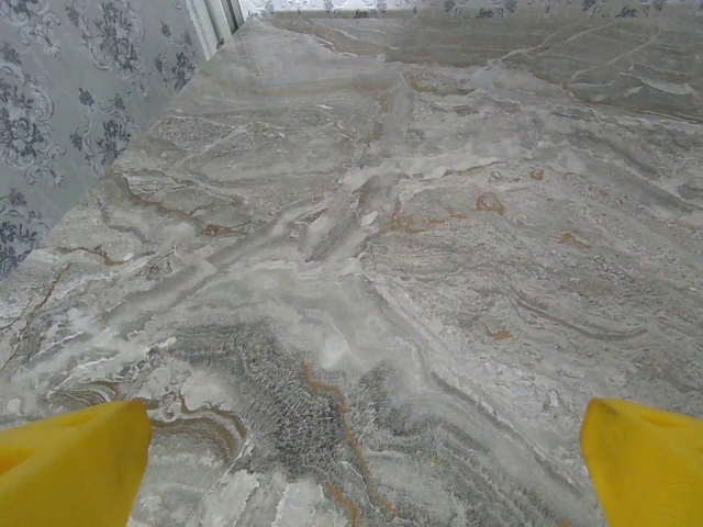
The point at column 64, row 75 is 1.2 inches above the work surface.
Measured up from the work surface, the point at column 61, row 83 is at 1.1 inches.
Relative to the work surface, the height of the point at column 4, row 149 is 0.7 inches.
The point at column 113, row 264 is 0.0 inches above the work surface.
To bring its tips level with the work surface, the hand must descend 2.4 inches.
